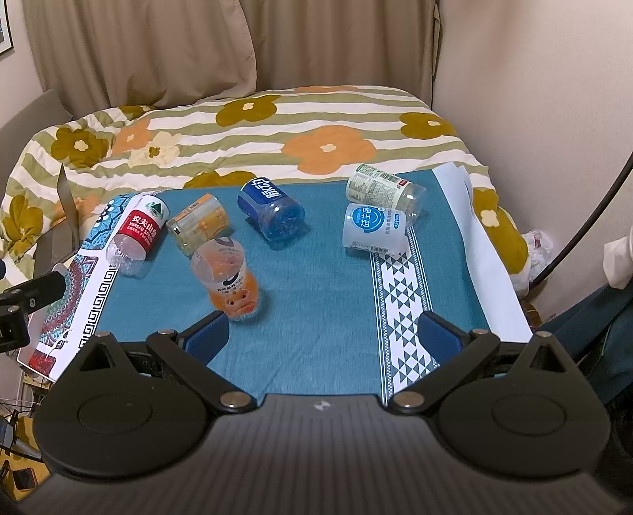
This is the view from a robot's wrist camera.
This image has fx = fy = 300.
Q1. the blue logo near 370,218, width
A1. 3.9 cm

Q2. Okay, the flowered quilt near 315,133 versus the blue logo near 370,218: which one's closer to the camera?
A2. the blue logo

